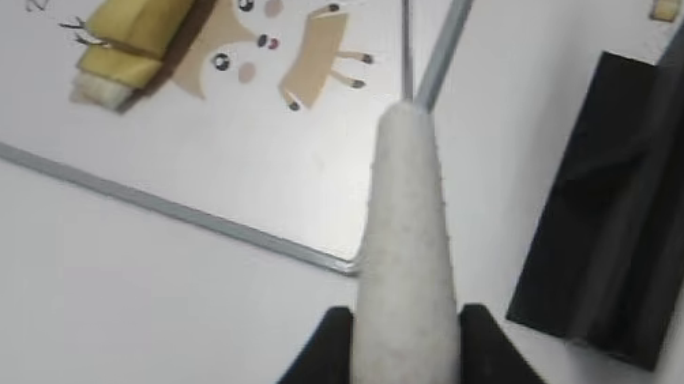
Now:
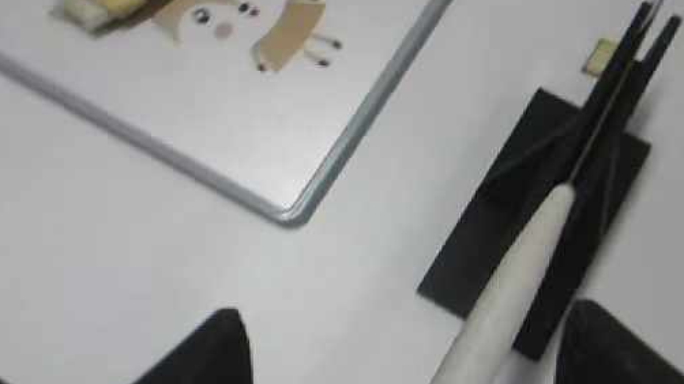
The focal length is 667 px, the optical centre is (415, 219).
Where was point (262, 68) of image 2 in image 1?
[294, 107]
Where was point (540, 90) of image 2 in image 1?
[604, 53]
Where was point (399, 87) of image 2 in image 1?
[445, 90]
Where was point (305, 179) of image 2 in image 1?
[365, 218]
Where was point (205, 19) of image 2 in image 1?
[225, 65]
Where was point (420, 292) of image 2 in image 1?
[509, 319]
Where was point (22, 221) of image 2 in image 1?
[103, 317]
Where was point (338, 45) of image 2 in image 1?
[369, 59]
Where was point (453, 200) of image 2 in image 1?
[528, 208]
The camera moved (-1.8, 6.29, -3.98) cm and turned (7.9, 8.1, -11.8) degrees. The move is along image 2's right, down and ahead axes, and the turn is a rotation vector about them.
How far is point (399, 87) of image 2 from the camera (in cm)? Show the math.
In image 1: (445, 90)
Lens distortion: small
Without the rotation = (445, 90) rotated by (-7.9, -8.1, 11.8) degrees = (367, 182)
Shift in y = 182 - 87 = 95 px
Pixels from centre = 182 - 219 = -37 px
Depth = (focal length * move down - pixels from centre * move ahead) / shift = (667 * 6.29 - (-37) * (-3.98)) / 95 = (4195.43 - 147.26) / 95 = 4048.17 / 95 = 42.6 cm
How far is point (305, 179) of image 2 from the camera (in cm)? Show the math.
In image 1: (365, 218)
Lens distortion: small
Without the rotation = (365, 218) rotated by (-7.9, -8.1, 11.8) degrees = (260, 291)
Shift in y = 291 - 179 = 112 px
Pixels from centre = 291 - 219 = 72 px
Depth = (focal length * move down - pixels from centre * move ahead) / shift = (667 * 6.29 - 72 * (-3.98)) / 112 = (4195.43 - (-286.56)) / 112 = 4481.99 / 112 = 40.0 cm
